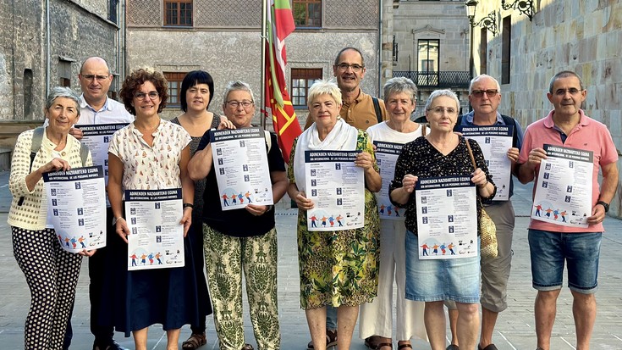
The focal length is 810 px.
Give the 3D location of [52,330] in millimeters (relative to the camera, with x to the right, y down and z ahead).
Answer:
(-1716, 1035, 5391)

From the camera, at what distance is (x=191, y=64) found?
31.4m

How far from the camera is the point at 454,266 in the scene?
5164mm

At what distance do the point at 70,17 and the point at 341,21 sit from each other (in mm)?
10091

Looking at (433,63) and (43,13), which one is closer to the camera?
(43,13)

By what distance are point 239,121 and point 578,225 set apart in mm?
2369

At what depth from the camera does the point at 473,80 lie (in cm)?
572

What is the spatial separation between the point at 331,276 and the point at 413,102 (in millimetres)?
1364

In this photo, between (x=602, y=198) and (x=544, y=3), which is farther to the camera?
(x=544, y=3)

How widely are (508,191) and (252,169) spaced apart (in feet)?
5.94

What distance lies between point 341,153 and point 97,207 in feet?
5.20

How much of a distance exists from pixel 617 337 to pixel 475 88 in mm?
2432

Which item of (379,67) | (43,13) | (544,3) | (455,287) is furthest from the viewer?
(379,67)

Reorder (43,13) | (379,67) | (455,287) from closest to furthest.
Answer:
(455,287) < (43,13) < (379,67)

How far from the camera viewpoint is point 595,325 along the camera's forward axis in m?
6.89

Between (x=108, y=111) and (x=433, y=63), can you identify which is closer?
(x=108, y=111)

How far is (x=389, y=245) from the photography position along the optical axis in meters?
5.83

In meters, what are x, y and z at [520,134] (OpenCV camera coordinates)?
(1.50, -0.29, 5.80)

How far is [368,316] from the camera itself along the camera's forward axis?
5.90 metres

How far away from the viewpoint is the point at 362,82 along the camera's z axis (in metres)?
31.3

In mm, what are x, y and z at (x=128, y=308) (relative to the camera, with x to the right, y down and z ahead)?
(-1189, 864, 5273)

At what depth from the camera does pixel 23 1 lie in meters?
23.7

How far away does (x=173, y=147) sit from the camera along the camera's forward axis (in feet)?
17.4
